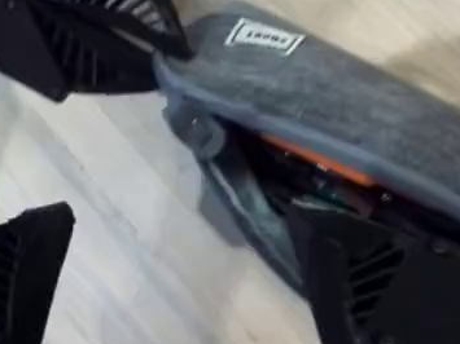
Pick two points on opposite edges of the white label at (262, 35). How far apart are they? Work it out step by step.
Actual size ≈ 3.6 cm
Endpoints: (232, 31), (300, 42)
Size in pixels = √((300 − 232)² + (42 − 31)²) = 69 px
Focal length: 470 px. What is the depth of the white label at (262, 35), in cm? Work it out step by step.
Depth = focal length × actual size ÷ size in pixels = 470 × 3.6 ÷ 69 = 24.5 cm
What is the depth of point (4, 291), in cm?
13.6
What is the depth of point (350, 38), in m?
0.270
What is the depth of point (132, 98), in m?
0.341
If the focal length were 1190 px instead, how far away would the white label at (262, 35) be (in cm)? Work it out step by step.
Depth = focal length × actual size ÷ size in pixels = 1190 × 3.6 ÷ 69 = 62.1 cm
